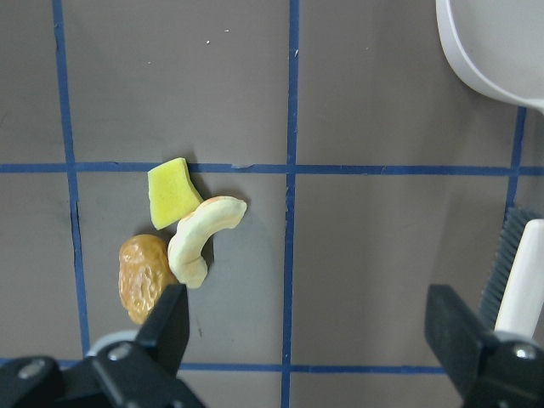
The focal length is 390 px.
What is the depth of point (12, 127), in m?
0.43
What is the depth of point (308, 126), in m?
0.42
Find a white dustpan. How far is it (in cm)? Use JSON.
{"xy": [491, 38], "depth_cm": 40.7}
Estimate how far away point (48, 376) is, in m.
0.09
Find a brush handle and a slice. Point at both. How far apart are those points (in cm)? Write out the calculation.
Brush handle: at (522, 302), depth ~ 38.6 cm
Slice: at (174, 197), depth ~ 42.1 cm
Offset across the image ~ 36.6 cm
Depth offset = 42.1 - 38.6 = 3.5 cm
Straight-line distance = sqrt(offset across the image**2 + depth offset**2) = sqrt(36.6**2 + 3.5**2) = 36.8 cm
